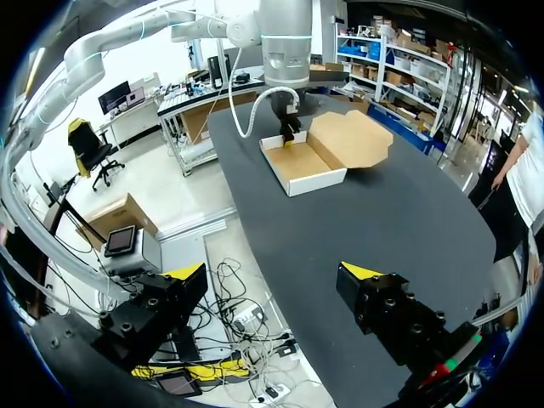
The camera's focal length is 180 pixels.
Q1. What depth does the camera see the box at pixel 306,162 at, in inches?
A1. 17.8 inches

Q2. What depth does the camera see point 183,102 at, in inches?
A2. 44.9 inches

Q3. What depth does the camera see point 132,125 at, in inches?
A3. 93.0 inches

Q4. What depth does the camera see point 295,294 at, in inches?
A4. 9.7 inches

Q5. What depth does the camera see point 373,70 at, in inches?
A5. 80.5 inches

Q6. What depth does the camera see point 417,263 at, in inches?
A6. 9.8 inches

